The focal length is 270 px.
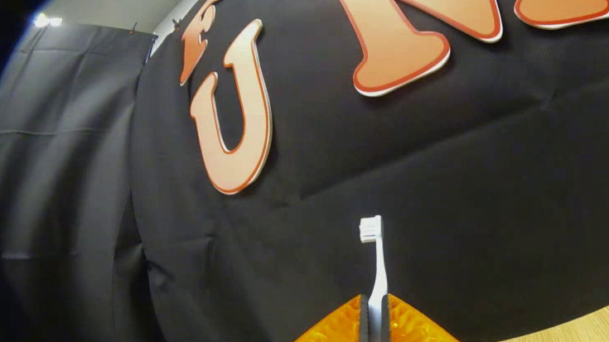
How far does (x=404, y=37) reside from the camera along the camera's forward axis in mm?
259

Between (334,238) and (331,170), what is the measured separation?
10.4 cm

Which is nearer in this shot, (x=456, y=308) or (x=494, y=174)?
(x=494, y=174)

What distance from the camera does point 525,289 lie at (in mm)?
185

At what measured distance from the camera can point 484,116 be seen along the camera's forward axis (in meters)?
0.215

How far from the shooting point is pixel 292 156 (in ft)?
1.241

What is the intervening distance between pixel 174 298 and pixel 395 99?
672 millimetres

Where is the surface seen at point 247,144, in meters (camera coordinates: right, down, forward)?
(-0.098, -0.050, 0.440)

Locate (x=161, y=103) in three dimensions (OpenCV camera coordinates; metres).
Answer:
(-0.452, -0.228, 0.699)

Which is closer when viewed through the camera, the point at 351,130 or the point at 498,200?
the point at 498,200

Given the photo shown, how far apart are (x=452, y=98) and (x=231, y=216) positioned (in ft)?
1.403

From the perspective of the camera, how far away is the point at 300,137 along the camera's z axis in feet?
1.202

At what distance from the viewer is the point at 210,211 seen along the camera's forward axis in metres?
0.546

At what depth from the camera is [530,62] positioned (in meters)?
0.174

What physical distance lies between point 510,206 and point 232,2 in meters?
0.745

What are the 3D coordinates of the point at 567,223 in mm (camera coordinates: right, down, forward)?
(257, 59, 160)

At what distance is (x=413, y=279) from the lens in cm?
27.2

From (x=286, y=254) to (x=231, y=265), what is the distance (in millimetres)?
182

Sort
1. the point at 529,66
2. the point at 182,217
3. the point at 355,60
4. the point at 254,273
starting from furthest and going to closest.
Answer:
the point at 182,217 → the point at 254,273 → the point at 355,60 → the point at 529,66

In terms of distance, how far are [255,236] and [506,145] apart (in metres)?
0.405

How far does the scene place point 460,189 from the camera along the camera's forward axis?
237mm

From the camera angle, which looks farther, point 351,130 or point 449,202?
point 351,130

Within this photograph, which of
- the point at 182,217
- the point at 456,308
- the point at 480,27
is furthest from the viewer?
the point at 182,217
